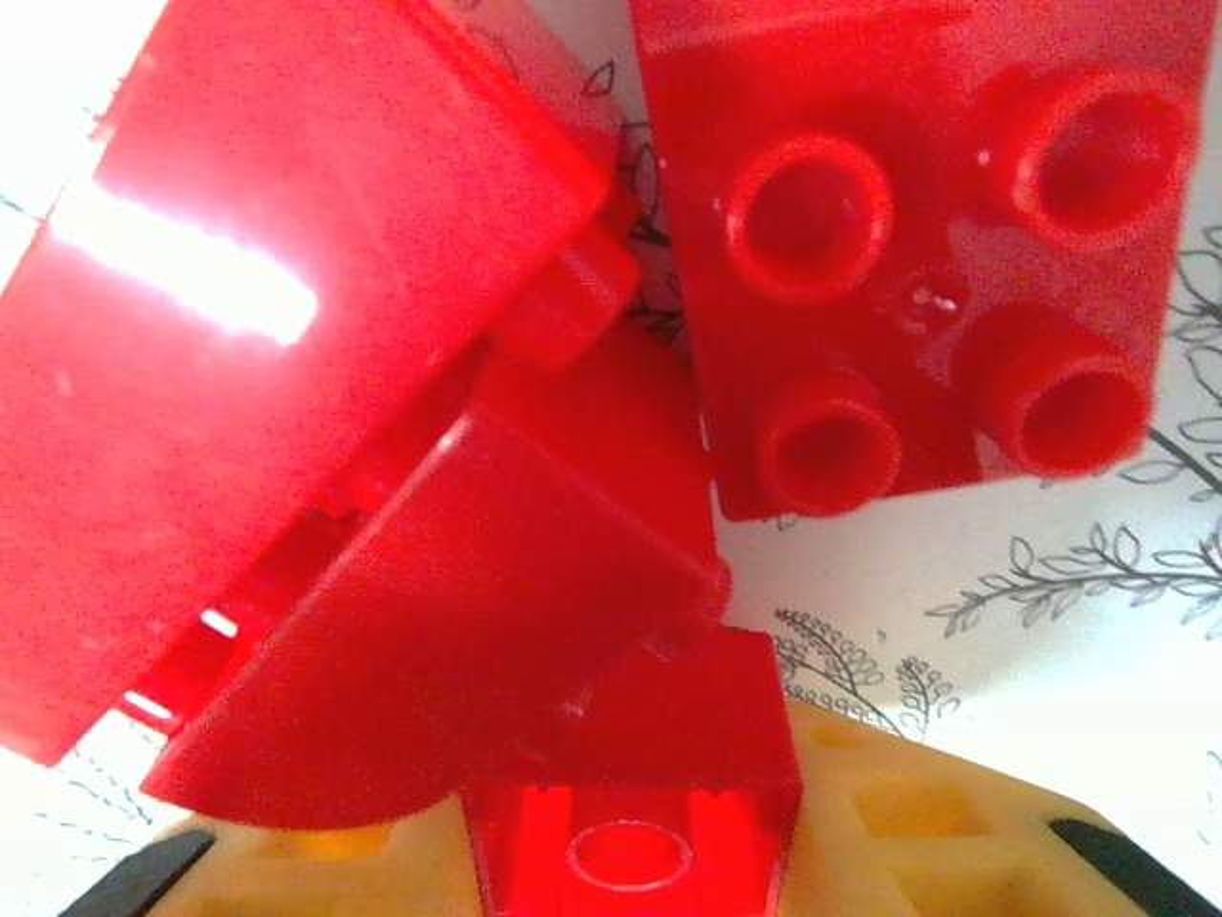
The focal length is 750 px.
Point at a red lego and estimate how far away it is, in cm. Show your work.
Location: (927, 191)
Opposite edges: (678, 259), (1171, 259)
Apparent span = 1171 - 678 = 493 px
Actual span ~ 3.1 cm
Distance = focal length * actual span / apparent span = 750 * 3.1 / 493 = 4.7 cm
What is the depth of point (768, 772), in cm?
6.9
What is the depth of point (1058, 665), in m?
0.092
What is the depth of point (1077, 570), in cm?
8.4
